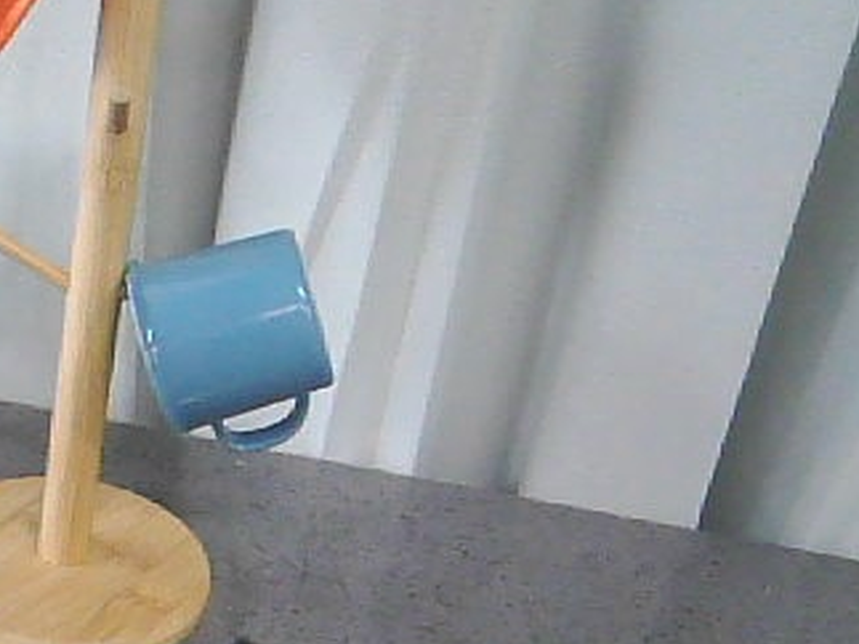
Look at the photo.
With pixel x increasing to the right, is the wooden mug tree's x-coordinate minus the image centre's x negative or positive?
(a) positive (b) negative
b
In which direction, rightward or leftward from the camera, would a sideways sweep of the blue mug bring it into contact with the wooden mug tree?
(a) rightward (b) leftward
b
If you had to point to where the blue mug isn't, would you point right or left of centre?
(a) left (b) right
b
